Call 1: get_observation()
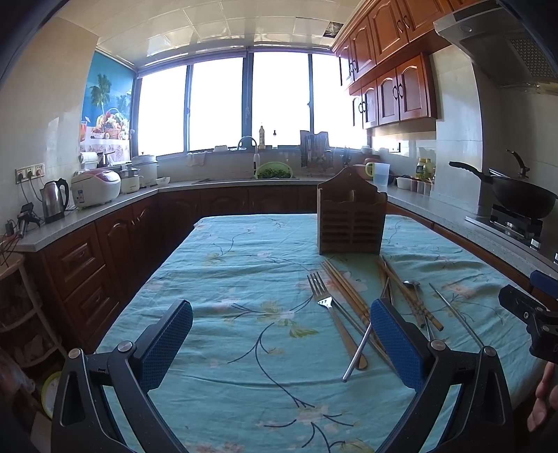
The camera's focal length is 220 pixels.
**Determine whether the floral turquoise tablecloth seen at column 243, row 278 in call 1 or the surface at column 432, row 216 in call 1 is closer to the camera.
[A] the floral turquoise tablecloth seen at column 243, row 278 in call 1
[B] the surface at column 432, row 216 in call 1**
[A]

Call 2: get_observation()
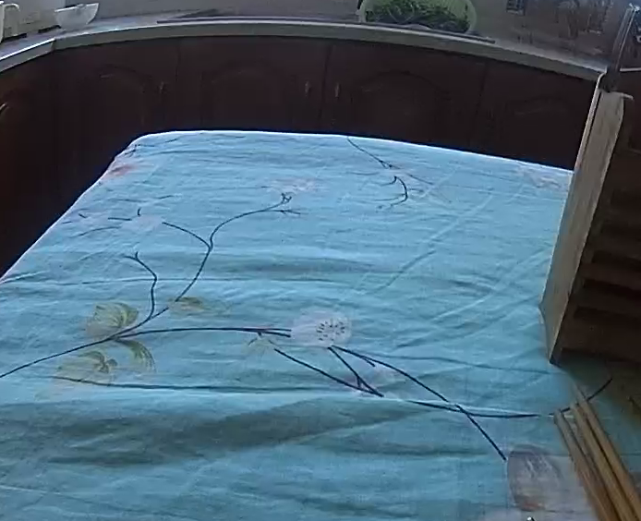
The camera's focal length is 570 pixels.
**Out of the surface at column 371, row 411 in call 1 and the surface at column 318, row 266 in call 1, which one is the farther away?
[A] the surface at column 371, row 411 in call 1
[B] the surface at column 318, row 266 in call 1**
[B]

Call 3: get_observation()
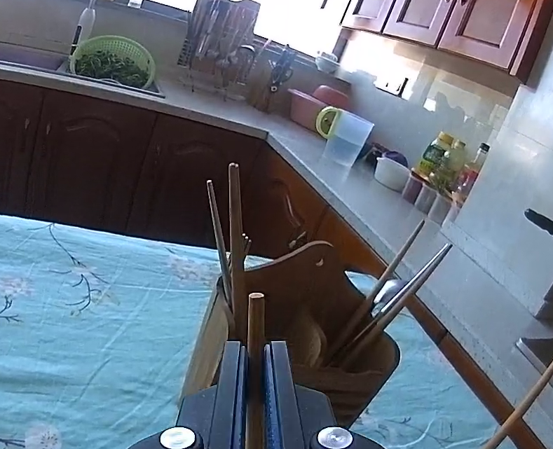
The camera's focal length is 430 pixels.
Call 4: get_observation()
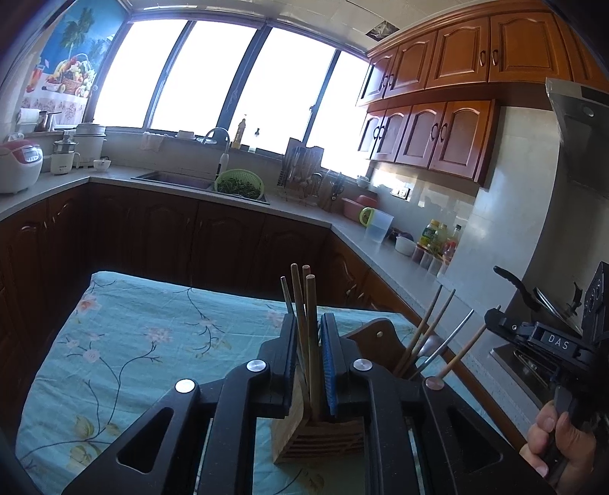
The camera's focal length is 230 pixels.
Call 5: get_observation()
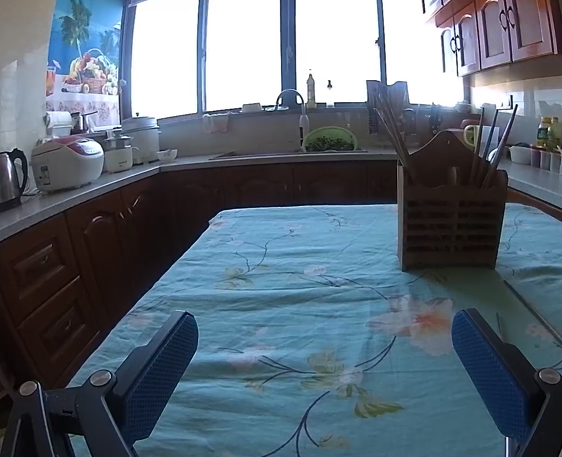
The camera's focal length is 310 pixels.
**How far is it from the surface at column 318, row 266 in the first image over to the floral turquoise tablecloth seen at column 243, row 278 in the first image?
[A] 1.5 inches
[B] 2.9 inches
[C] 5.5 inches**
[C]

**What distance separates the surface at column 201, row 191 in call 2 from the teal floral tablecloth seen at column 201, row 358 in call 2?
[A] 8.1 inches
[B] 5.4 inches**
[A]

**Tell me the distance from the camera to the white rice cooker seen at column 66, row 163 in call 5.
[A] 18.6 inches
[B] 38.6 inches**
[B]

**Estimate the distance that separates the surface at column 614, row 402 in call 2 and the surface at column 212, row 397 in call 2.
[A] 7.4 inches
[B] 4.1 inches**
[A]

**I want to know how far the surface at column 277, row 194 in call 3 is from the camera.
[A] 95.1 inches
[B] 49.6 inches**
[B]

